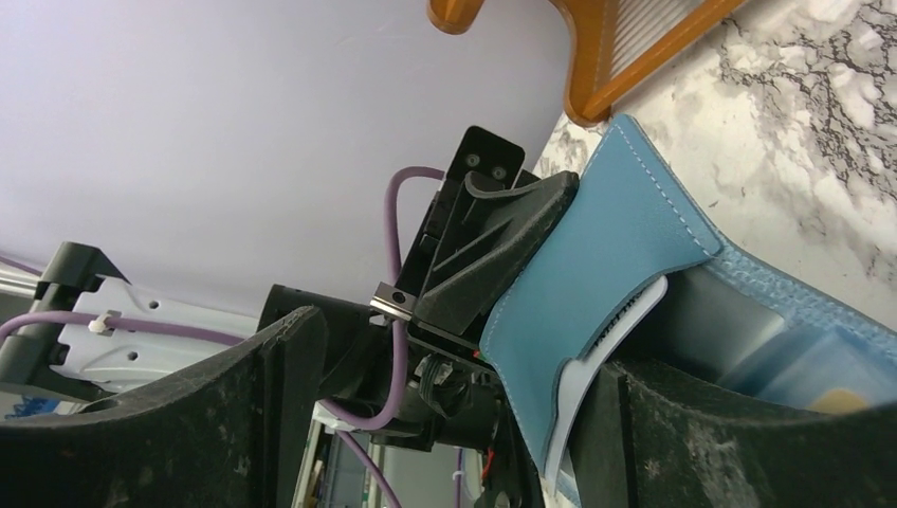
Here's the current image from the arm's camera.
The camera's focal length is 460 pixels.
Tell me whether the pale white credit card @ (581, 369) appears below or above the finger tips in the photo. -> In the photo, the pale white credit card @ (581, 369) is below the finger tips.
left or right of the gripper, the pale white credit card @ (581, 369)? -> From what I can see, right.
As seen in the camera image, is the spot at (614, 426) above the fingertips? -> No.
